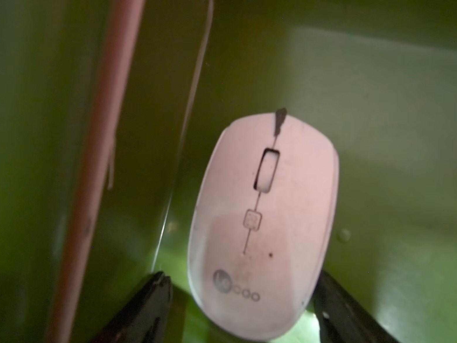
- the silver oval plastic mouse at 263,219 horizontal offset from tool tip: right 0.4 in
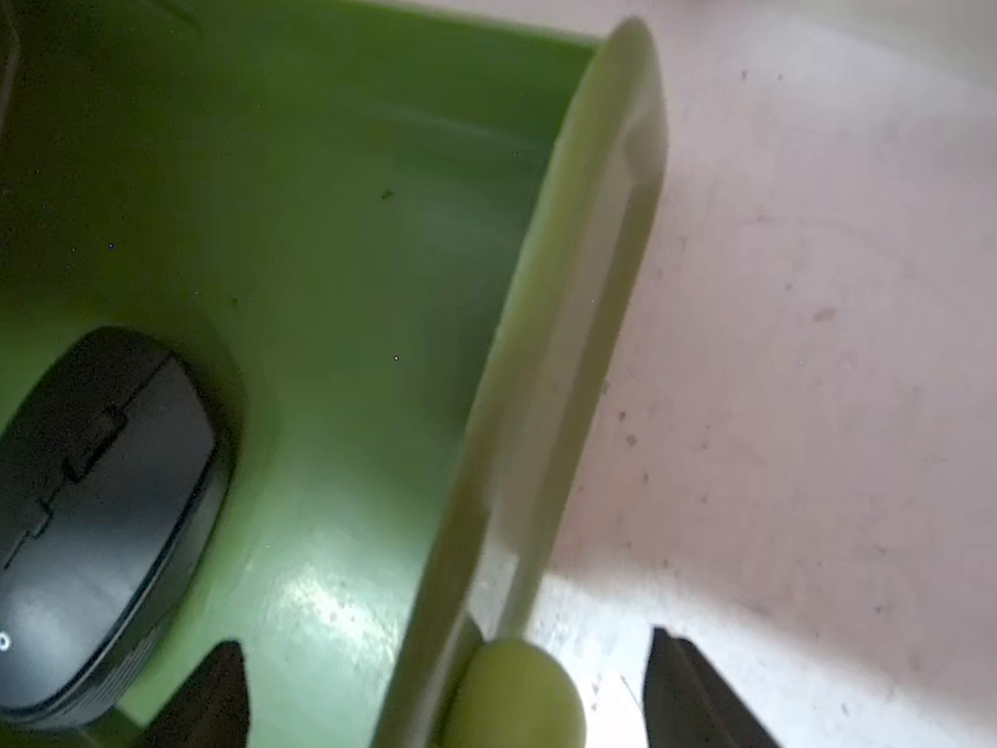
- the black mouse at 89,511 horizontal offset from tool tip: left 3.7 in
